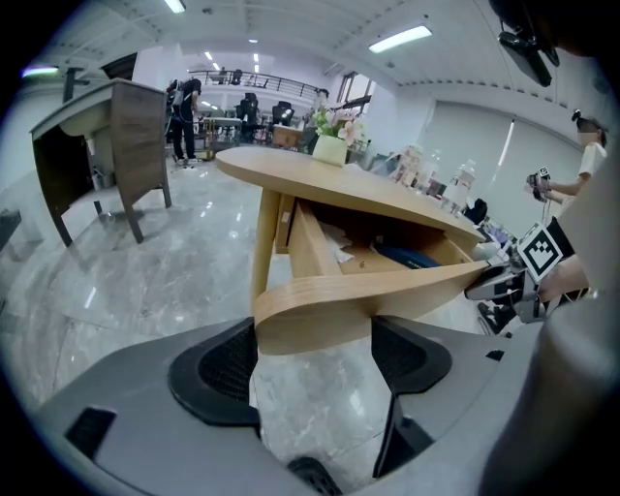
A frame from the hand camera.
- Which one is more distant from the lens: the point at (200, 310) or the point at (444, 242)?
- Checking the point at (200, 310) against the point at (444, 242), the farther from the camera turns out to be the point at (200, 310).
- Checking: how far is the point at (263, 130) from my camera right now?
- The estimated depth of the point at (263, 130) from the camera is 300.1 cm.
- Distance from the point at (200, 310) to the point at (219, 307)?
- The direct distance between the point at (219, 307) and the point at (200, 310) works out to 6.7 cm.
- Depth to the point at (224, 279), please.
- Measured from the camera, the point at (224, 279) is 51.2 cm away.
- Between the point at (225, 223) and the point at (263, 130), how far is it?
- The segment joining the point at (263, 130) and the point at (225, 223) has a length of 362.2 cm.
